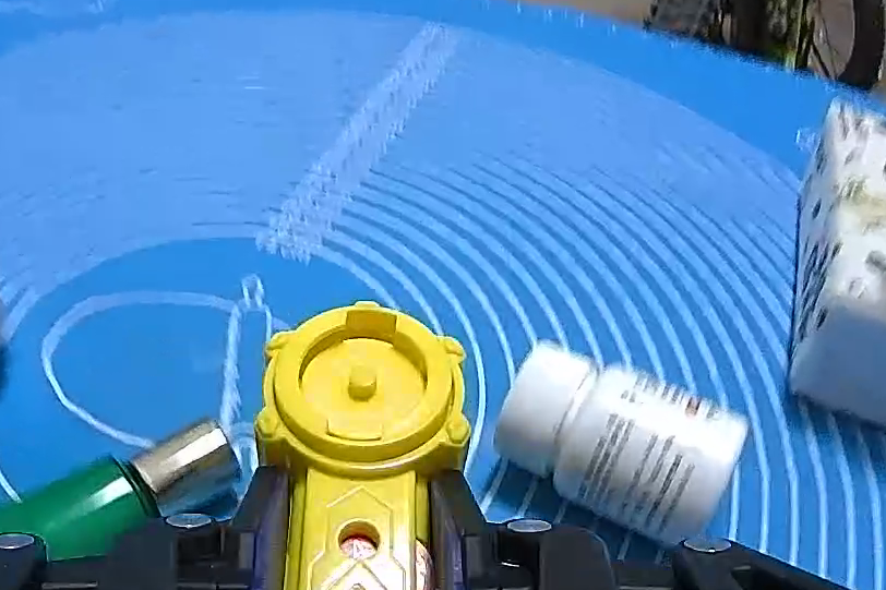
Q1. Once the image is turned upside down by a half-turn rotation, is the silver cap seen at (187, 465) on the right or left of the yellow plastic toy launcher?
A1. Right

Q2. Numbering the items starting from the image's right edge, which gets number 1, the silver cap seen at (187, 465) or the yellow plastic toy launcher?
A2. The yellow plastic toy launcher

